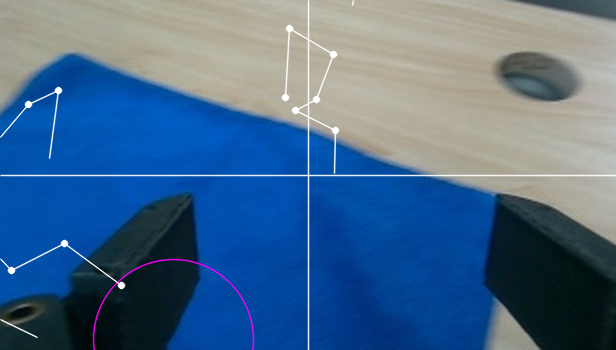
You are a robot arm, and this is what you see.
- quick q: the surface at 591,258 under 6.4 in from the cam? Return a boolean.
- true
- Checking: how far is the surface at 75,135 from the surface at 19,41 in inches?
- 5.2 in
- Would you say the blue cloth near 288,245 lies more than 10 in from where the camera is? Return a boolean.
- false
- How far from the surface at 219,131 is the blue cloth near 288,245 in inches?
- 3.3 in
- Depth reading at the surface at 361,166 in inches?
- 8.1 in
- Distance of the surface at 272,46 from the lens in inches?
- 11.1 in
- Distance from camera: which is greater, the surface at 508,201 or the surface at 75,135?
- the surface at 75,135
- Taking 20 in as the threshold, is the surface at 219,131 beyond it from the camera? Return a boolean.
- false
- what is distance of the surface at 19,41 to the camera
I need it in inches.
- 11.8 in
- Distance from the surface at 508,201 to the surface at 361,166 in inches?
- 4.6 in
